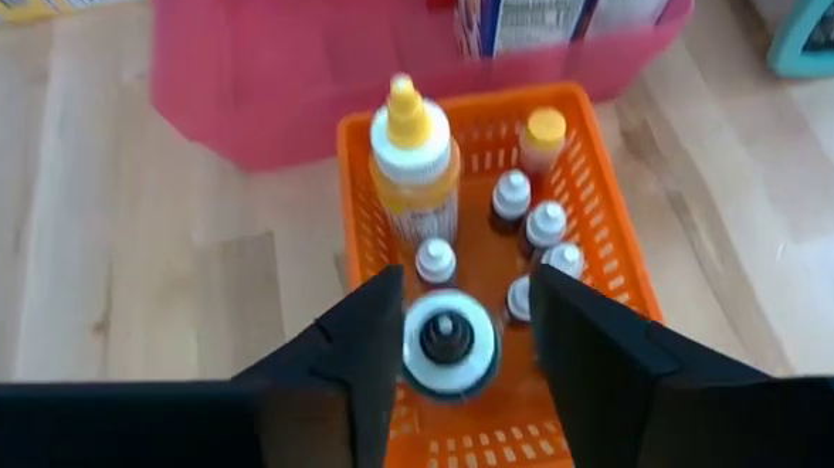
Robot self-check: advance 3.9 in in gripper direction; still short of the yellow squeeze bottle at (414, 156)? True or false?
false
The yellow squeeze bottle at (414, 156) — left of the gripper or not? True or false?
true
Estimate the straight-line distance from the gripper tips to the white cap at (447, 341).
About 0.06 m straight-line.
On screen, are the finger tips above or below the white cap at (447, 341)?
The finger tips appear above the white cap at (447, 341) in the photo.
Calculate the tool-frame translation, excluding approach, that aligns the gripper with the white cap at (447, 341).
Move the gripper 0.01 m left and 0.04 m down.
